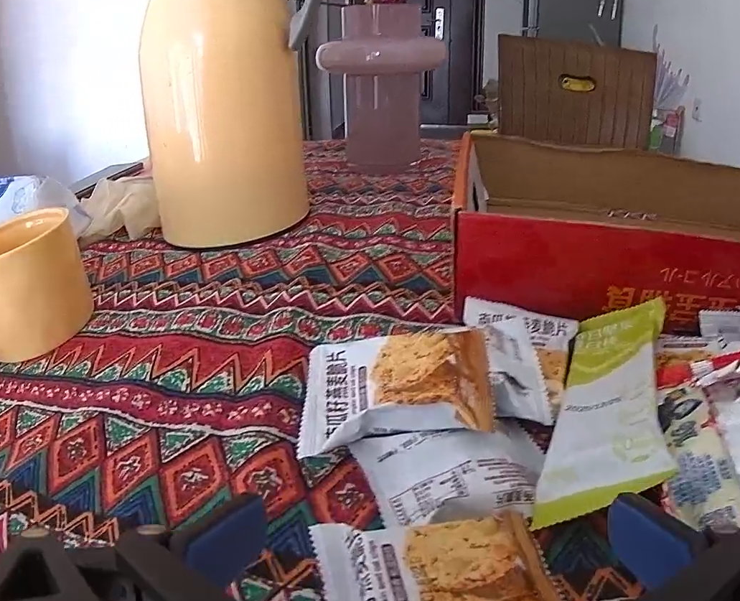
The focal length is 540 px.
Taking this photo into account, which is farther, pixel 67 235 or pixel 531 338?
pixel 67 235

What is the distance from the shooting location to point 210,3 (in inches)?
14.02

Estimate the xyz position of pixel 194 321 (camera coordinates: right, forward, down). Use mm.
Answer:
(-111, 326, 11)

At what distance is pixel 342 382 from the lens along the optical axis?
0.748 feet

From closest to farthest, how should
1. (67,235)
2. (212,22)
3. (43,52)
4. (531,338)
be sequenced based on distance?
(531,338)
(67,235)
(212,22)
(43,52)

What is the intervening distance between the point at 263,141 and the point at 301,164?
0.197 feet

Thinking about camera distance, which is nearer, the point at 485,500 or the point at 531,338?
the point at 485,500

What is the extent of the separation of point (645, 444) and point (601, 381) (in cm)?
5.7

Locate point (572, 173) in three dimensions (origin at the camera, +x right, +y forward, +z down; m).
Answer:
(0.184, 0.467, -0.123)

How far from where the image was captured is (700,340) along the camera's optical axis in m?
0.24

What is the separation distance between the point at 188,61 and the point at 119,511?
0.32m

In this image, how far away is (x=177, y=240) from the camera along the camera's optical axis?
446 millimetres

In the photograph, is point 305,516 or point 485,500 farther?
point 305,516

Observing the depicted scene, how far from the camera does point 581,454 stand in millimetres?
176

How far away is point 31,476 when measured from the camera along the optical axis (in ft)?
0.70

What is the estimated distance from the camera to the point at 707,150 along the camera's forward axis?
1.63 metres

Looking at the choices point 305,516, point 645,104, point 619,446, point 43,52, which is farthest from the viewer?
point 43,52

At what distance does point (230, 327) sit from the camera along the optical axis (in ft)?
1.06

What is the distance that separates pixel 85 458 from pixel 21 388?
98 mm

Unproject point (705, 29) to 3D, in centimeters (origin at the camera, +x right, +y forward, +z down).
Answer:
(121.0, 155.8, -108.5)

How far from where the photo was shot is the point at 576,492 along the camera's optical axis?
165 millimetres

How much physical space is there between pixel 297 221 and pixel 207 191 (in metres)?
0.09

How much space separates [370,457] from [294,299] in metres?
0.16
